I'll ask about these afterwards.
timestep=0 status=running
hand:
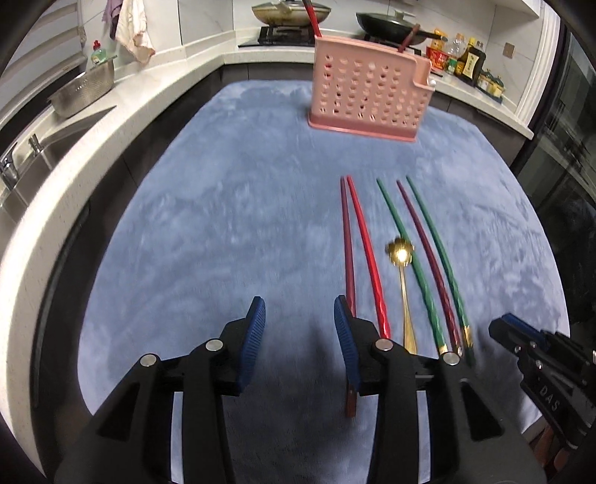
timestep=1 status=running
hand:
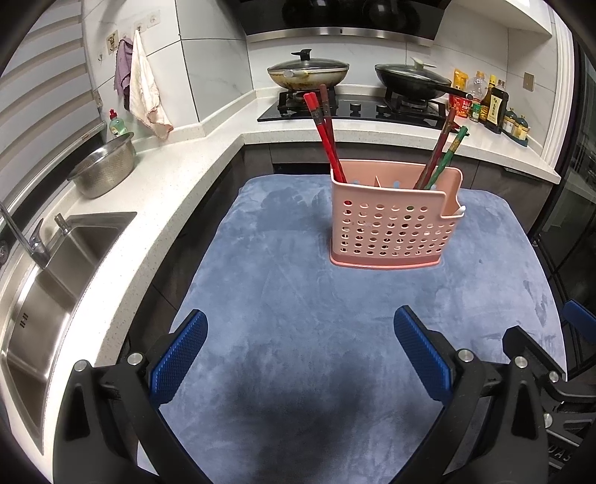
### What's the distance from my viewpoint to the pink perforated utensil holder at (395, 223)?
The depth is 0.264 metres.

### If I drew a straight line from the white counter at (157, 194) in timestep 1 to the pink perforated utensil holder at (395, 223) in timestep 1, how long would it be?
Estimated: 0.473 metres.

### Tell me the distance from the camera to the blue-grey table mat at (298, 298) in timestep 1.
Close to 0.313 metres.

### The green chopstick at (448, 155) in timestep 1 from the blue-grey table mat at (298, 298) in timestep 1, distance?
I get 0.274 metres.

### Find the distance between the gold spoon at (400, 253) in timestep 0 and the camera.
That's 0.198 metres.

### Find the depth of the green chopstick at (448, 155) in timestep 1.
Roughly 0.220 metres from the viewpoint.

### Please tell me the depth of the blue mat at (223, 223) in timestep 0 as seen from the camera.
Maybe 0.219 metres.

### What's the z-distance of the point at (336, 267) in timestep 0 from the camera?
0.199 metres.

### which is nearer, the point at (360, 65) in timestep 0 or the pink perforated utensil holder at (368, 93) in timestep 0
The point at (360, 65) in timestep 0 is nearer.

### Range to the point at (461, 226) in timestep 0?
Looks like 0.233 metres.

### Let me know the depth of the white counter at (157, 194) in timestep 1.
It's 0.433 metres away.

